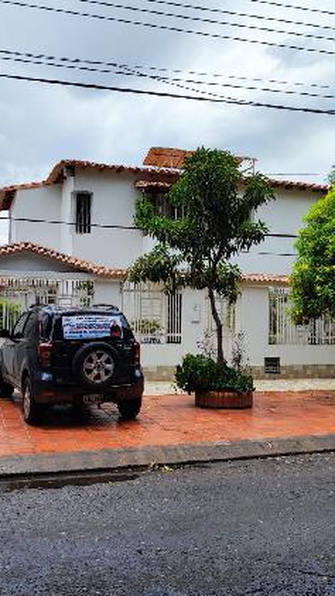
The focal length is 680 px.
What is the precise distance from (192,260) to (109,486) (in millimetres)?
6632

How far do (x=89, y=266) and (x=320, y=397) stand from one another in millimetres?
6547

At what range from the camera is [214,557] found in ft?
15.2

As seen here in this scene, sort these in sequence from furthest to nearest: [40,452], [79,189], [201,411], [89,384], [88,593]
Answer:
[79,189] > [201,411] > [89,384] > [40,452] > [88,593]

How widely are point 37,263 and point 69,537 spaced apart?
1267 cm

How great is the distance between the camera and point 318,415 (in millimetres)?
12065

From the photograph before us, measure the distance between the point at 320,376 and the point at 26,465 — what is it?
41.7ft

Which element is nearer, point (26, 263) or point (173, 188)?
point (173, 188)

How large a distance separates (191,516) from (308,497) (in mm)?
1309

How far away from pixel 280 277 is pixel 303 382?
122 inches

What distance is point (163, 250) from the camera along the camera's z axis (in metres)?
13.0

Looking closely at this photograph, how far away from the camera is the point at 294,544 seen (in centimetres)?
490

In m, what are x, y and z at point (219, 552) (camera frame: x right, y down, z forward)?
(0.36, 1.76, 4.72)

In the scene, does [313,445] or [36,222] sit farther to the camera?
[36,222]

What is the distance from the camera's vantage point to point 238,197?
12974mm

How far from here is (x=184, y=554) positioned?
4.70 m

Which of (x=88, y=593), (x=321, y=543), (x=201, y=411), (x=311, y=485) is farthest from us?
(x=201, y=411)

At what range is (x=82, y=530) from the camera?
5.34 metres

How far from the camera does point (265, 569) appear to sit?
173 inches

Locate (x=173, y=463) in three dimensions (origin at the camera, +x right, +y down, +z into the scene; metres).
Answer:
(0.07, 2.05, 8.41)

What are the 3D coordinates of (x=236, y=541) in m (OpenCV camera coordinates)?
(0.51, 1.78, 4.98)

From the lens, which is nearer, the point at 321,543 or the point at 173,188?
the point at 321,543

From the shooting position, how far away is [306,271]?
14.0 metres
